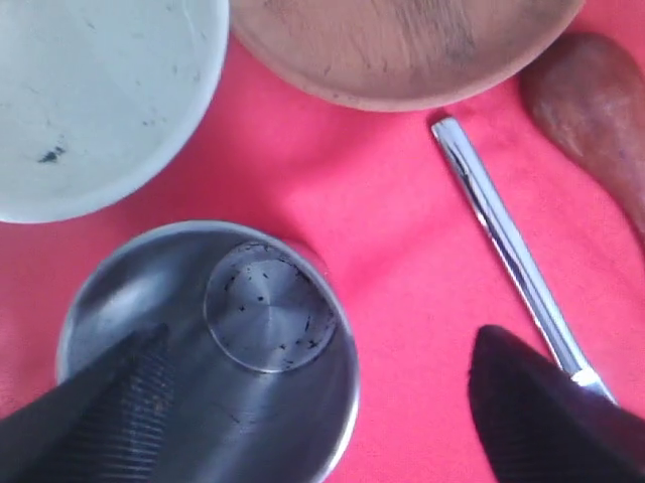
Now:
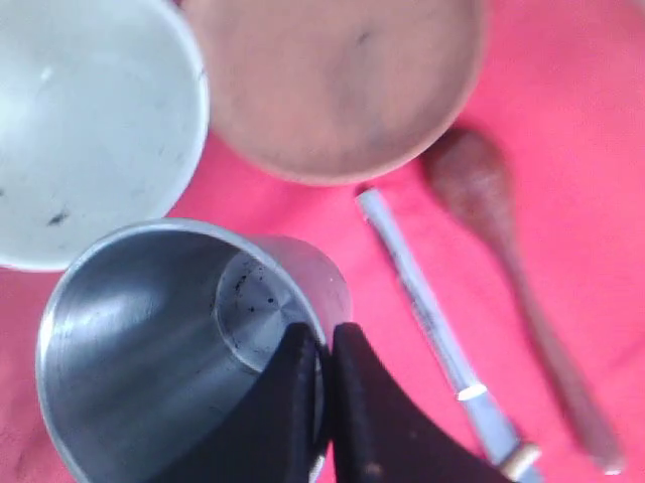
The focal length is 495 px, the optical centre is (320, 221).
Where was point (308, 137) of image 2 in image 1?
[367, 47]
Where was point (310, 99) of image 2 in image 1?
out of view
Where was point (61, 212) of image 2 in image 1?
[56, 148]
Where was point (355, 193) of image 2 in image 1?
[427, 124]
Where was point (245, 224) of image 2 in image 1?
[283, 166]
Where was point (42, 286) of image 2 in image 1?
[42, 239]
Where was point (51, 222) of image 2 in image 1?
[45, 161]
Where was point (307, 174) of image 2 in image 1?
[365, 98]
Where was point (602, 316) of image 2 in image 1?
out of view
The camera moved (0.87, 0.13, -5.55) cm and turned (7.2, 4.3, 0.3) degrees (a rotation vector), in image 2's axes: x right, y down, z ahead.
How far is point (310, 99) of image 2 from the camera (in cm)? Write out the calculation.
In image 1: out of view, so can't triangulate
Depth ≈ 25.1 cm
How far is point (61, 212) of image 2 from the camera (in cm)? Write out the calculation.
In image 1: (56, 148)
Lens distortion: small
Without the rotation = (56, 148) rotated by (-7.2, -4.3, -0.3) degrees = (9, 210)
Disparity in x = 9 - 61 = -52 px
Pixels from centre = 9 - 320 = -311 px
Depth = (focal length * move right - pixels from centre * move ahead) / disparity = (495 * 0.87 - (-311) * (-5.55)) / (-52) = (430.65 - 1726.05) / (-52) = -1295.4 / (-52) = 24.9 cm
